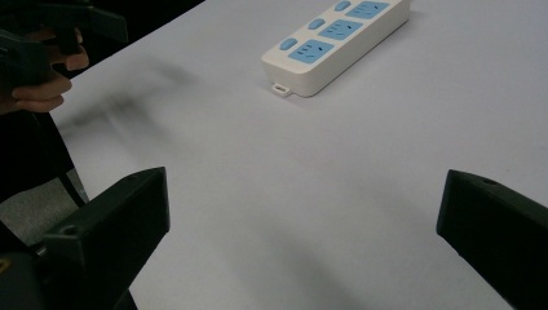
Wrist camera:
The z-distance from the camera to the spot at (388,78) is 9.9in.
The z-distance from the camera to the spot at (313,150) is 8.9in.
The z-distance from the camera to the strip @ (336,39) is 10.4in.
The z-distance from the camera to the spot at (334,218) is 7.3in.
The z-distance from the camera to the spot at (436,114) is 8.3in.
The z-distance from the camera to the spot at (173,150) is 11.0in.
